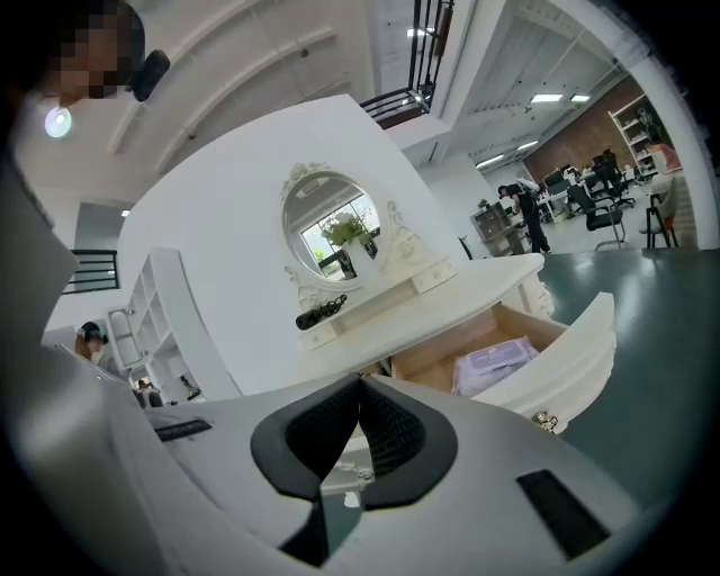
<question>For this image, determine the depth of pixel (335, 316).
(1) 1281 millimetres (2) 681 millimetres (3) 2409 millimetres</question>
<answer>2</answer>
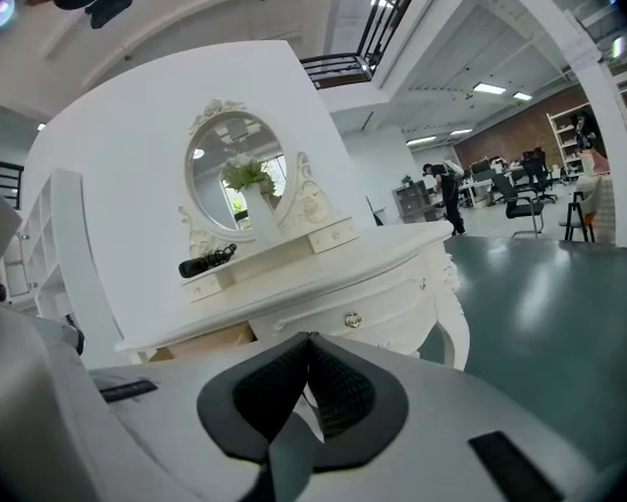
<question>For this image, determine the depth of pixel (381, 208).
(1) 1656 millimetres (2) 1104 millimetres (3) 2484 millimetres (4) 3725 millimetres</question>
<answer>4</answer>
